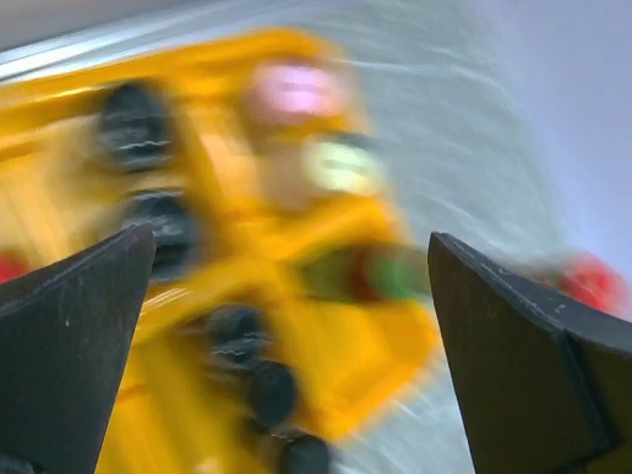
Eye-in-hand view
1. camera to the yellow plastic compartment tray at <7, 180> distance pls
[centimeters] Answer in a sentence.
The yellow plastic compartment tray at <7, 180> appears at a camera distance of 27.3 cm.
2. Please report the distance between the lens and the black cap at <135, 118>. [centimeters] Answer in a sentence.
The black cap at <135, 118> sits 26.4 cm from the camera.
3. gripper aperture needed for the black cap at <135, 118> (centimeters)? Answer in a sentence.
The physical width of the black cap at <135, 118> comes out to 3.8 cm.
